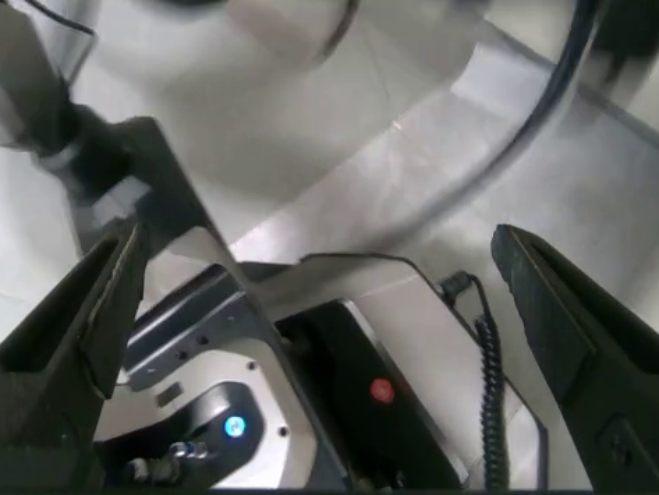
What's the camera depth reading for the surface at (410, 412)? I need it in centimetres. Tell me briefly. I'd say 53.8 centimetres.
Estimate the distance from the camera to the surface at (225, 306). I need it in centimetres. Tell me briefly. 42.5 centimetres.
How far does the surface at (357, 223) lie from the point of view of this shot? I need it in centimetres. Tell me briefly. About 89.2 centimetres from the camera.
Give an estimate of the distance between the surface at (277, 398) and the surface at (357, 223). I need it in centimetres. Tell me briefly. Around 53.8 centimetres, point to point.
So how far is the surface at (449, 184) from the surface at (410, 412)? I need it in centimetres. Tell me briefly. Roughly 44.3 centimetres.
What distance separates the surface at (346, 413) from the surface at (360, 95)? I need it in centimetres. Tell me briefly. My estimate is 57.0 centimetres.
